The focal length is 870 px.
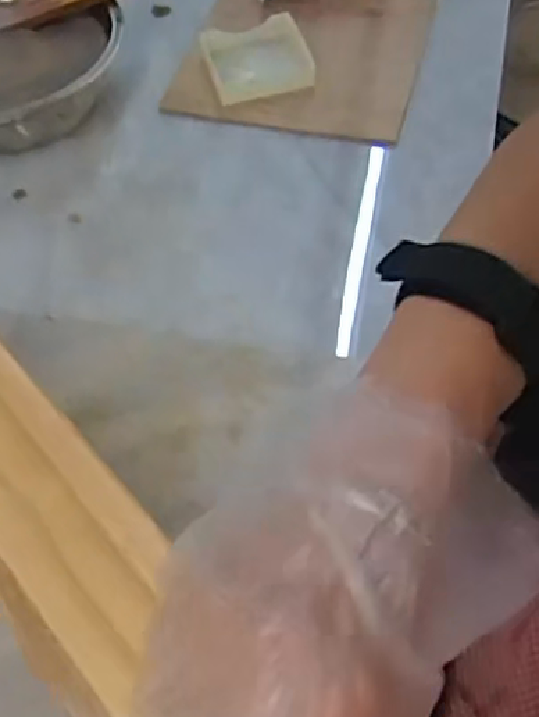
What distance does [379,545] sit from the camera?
10.22 inches

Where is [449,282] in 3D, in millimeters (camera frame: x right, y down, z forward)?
(67, -29, 322)

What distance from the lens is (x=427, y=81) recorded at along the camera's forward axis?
25.12 inches

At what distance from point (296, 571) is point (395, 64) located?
49.7cm

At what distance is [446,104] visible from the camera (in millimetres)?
623

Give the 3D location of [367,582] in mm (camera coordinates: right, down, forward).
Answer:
(29, 65, 258)

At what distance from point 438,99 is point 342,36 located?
0.330 ft

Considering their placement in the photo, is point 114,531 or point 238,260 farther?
point 238,260

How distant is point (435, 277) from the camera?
326 millimetres

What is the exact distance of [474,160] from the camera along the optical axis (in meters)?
0.59

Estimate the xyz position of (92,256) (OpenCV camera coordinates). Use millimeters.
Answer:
(-118, -68, 571)

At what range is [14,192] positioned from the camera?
61.5cm

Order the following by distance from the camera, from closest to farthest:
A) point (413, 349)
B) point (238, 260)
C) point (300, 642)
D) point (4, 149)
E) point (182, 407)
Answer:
point (300, 642) < point (413, 349) < point (182, 407) < point (238, 260) < point (4, 149)

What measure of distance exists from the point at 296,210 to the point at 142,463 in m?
0.21

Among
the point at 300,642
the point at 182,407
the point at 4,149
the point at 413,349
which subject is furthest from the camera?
the point at 4,149

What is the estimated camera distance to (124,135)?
2.093 ft

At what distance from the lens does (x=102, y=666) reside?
1.049 feet

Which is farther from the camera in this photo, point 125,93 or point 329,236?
point 125,93

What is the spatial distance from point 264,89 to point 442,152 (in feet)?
0.48

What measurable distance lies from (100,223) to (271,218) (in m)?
0.12

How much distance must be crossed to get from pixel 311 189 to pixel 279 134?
5.8 cm

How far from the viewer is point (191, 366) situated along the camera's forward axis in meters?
0.51
